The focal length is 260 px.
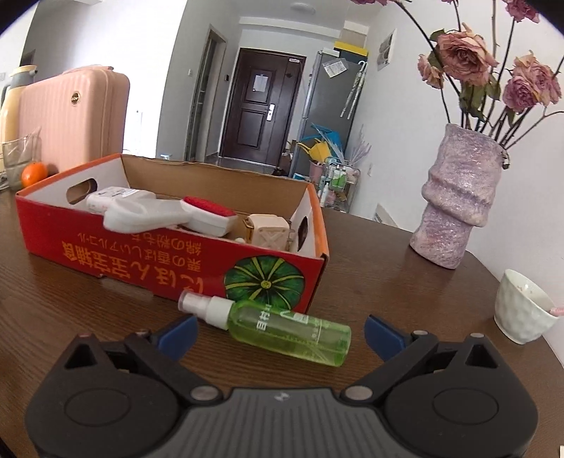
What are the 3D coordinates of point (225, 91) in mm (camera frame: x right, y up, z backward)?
(-976, 2755, -3732)

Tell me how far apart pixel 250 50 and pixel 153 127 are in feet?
8.690

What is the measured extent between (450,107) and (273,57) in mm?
4088

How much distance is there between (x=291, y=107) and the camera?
158.19 inches

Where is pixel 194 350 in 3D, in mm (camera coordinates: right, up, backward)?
(-63, -69, -172)

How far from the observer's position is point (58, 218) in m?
0.168

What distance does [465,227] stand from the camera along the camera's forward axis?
0.366 m

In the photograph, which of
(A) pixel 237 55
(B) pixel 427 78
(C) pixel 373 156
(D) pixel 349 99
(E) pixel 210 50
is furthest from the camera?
(A) pixel 237 55

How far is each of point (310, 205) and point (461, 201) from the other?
25.3 centimetres

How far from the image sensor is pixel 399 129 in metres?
1.225

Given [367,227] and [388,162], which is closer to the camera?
[367,227]

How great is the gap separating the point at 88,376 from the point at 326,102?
9.880 ft

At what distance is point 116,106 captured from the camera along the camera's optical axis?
0.402 m

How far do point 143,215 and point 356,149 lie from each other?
2334 mm

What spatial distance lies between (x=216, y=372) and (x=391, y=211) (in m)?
1.213

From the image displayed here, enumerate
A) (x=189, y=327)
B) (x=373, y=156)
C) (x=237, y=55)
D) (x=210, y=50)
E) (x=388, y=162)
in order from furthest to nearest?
(x=237, y=55) > (x=210, y=50) > (x=373, y=156) > (x=388, y=162) > (x=189, y=327)

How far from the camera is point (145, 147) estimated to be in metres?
2.373

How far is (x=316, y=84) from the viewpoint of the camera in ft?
7.852

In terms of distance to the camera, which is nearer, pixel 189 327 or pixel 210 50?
pixel 189 327

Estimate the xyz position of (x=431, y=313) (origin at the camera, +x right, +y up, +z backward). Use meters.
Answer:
(0.178, -0.071, -0.273)

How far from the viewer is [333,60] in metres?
2.220

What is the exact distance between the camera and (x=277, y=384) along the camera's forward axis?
16.3 cm
